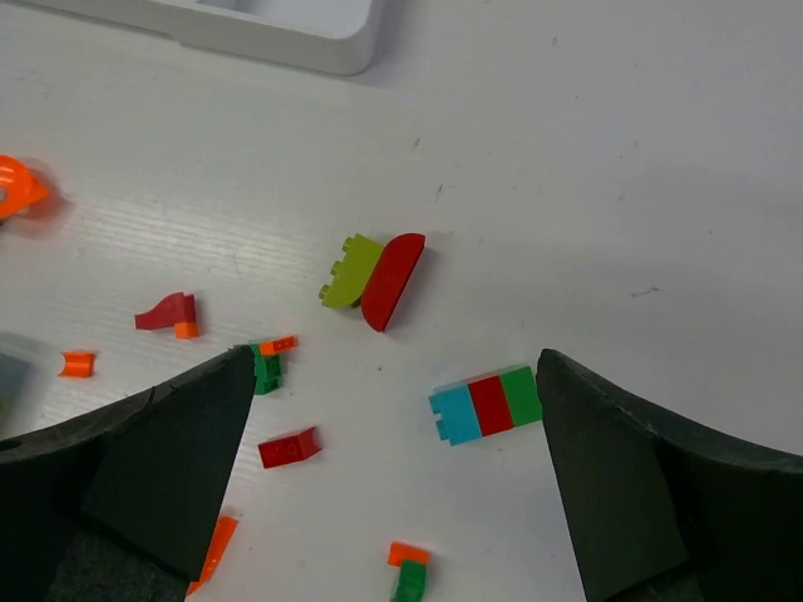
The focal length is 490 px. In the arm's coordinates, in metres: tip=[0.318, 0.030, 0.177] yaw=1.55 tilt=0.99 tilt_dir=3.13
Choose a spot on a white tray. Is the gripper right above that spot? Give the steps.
White tray: at (328, 36)
Spot straight below the gripper: (407, 356)
Gap right in the image: about -0.048 m
Gap up in the image: about 0.189 m
Image right, in the arm's axes = (cos(yaw), sin(yaw)) = (cos(1.55), sin(1.55)) = (0.021, 1.000)
Image up, in the arm's axes = (-sin(yaw), cos(yaw)) = (-1.000, 0.021)
Move = gap right * image right + gap up * image up = -0.048 * (0.021, 1.000) + 0.189 * (-1.000, 0.021) = (-0.190, -0.044) m
Goal = tip + move = (0.318, 0.030) + (-0.190, -0.044) = (0.128, -0.014) m
Distance to move = sqrt((-0.190)^2 + (-0.044)^2) = 0.195 m
Lined up (within 0.02 m)? 0.195 >= 0.02, so no
